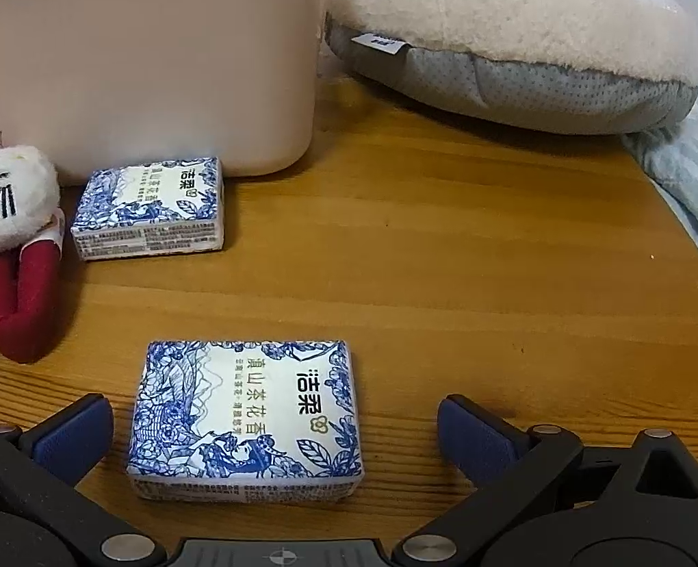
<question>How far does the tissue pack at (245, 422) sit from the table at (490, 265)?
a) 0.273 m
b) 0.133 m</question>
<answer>b</answer>
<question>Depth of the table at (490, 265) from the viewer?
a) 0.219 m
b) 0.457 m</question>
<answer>a</answer>
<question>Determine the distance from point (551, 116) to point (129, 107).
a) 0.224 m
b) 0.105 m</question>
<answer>a</answer>
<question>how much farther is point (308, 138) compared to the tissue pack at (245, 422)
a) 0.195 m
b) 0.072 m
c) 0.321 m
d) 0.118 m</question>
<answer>d</answer>
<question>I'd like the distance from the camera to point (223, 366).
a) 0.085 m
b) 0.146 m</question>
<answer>b</answer>
